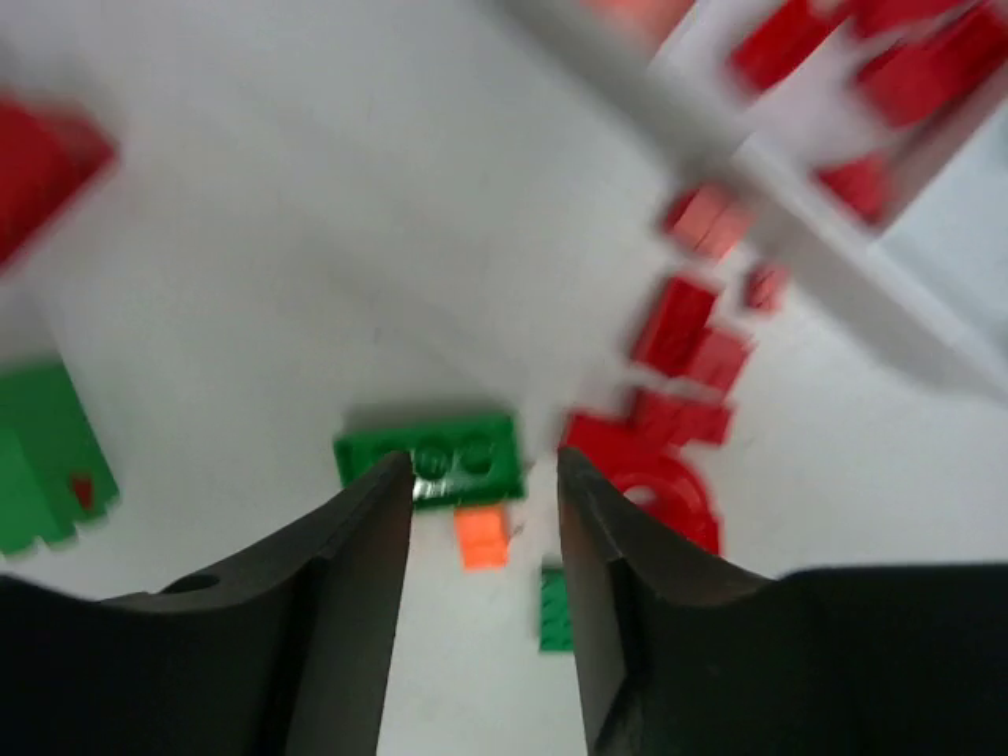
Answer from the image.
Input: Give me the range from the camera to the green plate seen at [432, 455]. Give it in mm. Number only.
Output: 223
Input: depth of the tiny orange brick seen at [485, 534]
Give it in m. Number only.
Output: 0.228
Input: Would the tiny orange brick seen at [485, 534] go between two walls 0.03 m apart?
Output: yes
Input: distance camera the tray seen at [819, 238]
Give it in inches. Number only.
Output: 8.2
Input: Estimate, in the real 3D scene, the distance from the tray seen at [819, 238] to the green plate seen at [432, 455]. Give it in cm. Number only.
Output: 15.3
